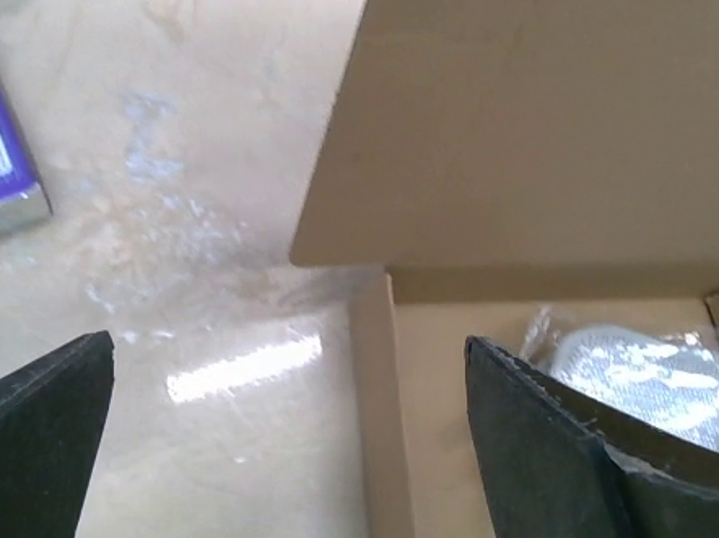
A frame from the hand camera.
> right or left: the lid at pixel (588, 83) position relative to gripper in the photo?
Right.
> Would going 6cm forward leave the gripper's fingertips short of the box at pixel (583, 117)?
Yes.
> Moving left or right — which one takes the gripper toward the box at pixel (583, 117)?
Right.
